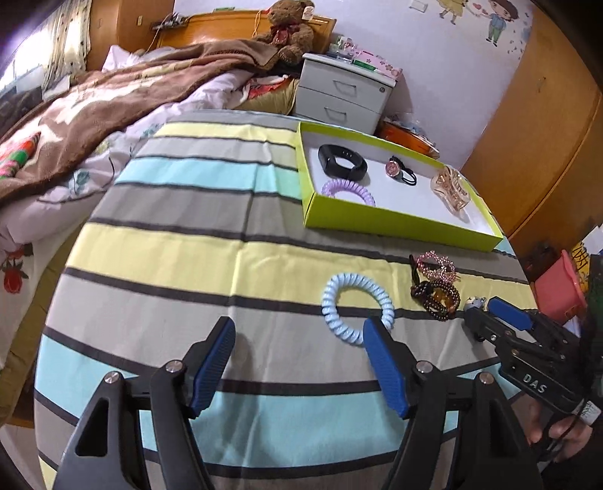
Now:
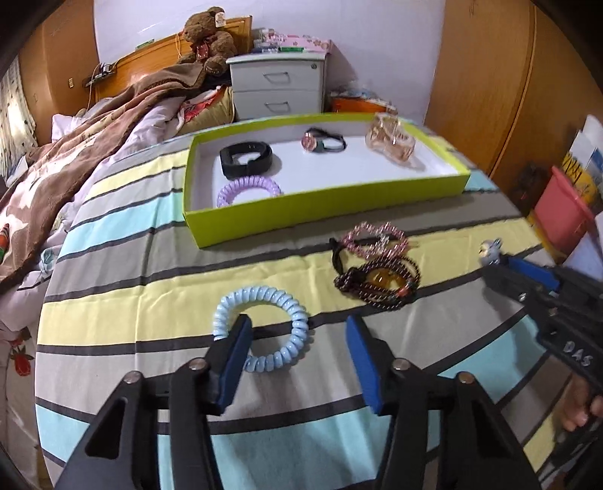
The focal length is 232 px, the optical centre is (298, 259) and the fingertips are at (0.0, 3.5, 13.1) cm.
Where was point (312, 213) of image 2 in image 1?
[396, 230]
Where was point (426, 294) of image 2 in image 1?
[460, 316]
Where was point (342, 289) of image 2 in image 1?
[416, 295]
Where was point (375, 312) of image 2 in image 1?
[432, 318]
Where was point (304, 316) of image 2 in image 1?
[392, 307]
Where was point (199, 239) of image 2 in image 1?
[310, 219]
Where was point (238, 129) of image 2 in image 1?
[335, 132]
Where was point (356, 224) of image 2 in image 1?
[427, 250]
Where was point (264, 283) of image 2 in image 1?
[364, 274]
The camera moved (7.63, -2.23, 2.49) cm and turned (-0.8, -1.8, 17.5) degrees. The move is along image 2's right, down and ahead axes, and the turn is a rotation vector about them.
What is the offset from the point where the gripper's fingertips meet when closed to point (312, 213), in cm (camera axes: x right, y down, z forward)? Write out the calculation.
Match in image 1: (396, 230)
Lens distortion: too large to triangulate
Estimated depth ≈ 16.8 cm
Right of the camera = (x - centre x) * depth / focal length = (312 - 298) * 16.8 / 232 = 1.0 cm
Down from the camera = (y - centre y) * depth / focal length = (213 - 259) * 16.8 / 232 = -3.3 cm
Offset = (right, down, depth) - fingertips = (1.0, -3.3, 16.8) - (0.0, 3.5, 13.1) = (1.0, -6.8, 3.7) cm
Between the fingers? no
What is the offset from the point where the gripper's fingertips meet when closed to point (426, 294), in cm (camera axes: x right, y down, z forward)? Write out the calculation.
Match in image 1: (460, 316)
Lens distortion: too large to triangulate
Estimated depth ≈ 14.2 cm
Right of the camera ≈ 8.9 cm
Down from the camera ≈ 2.4 cm
Offset = (right, down, depth) - fingertips = (8.9, 2.4, 14.2) - (0.0, 3.5, 13.1) = (8.9, -1.1, 1.1) cm
Between the fingers? no
